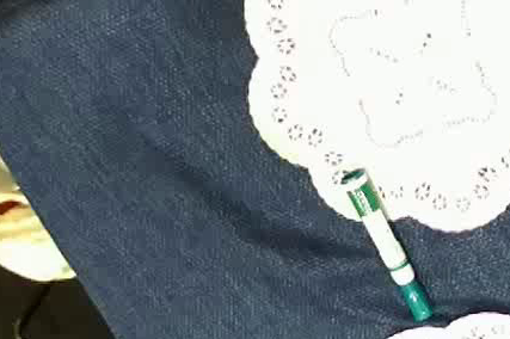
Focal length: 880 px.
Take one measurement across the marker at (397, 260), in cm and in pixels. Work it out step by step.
Physical span ≈ 13.6 cm
Opposite edges: (350, 172), (428, 317)
Span in pixels = √((428 − 350)² + (317 − 172)²) = 165 px
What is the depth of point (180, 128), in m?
0.672
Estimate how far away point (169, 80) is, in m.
0.654
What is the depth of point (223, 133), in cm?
66.6
